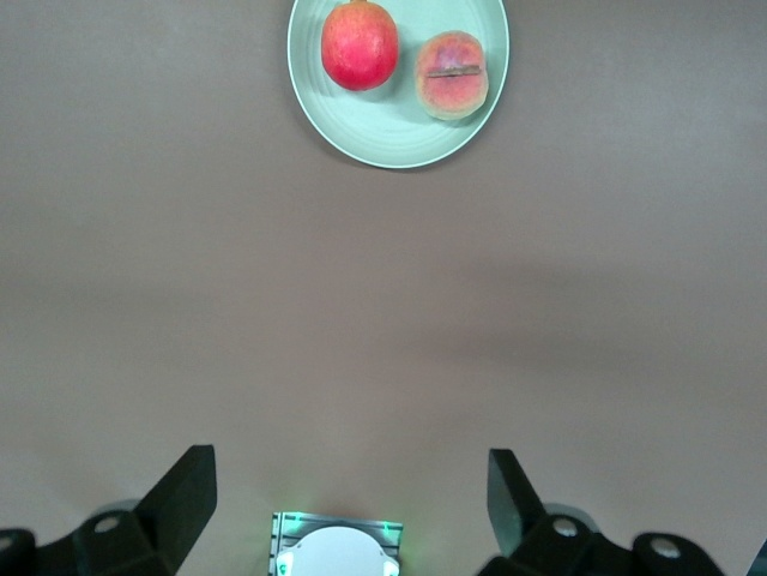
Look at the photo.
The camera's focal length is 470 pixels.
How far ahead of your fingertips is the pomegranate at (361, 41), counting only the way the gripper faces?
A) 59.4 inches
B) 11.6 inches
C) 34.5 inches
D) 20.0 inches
B
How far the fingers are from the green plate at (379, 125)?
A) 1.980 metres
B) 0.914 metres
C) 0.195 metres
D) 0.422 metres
D
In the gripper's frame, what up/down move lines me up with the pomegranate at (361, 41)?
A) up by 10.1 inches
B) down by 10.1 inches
A
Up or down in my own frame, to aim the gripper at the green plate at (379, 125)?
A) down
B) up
B
